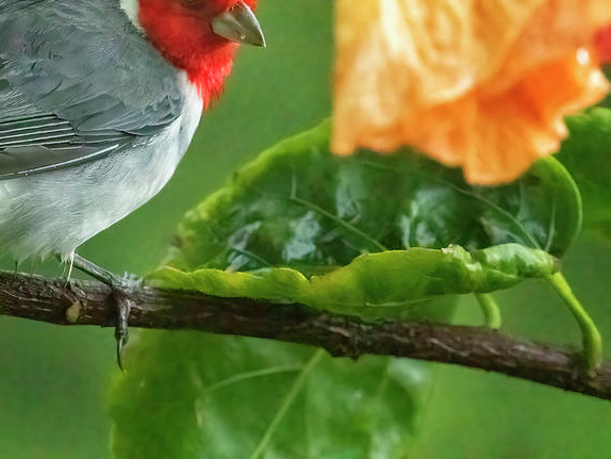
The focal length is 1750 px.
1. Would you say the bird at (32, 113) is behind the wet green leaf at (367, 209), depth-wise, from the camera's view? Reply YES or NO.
YES
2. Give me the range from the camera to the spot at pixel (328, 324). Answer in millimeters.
415 millimeters
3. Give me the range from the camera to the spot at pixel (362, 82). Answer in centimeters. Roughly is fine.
28 centimeters
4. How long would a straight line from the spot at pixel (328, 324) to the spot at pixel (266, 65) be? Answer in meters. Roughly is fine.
0.29 meters
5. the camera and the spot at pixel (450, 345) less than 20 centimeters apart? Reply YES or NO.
NO
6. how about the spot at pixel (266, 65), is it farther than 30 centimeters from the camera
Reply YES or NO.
YES
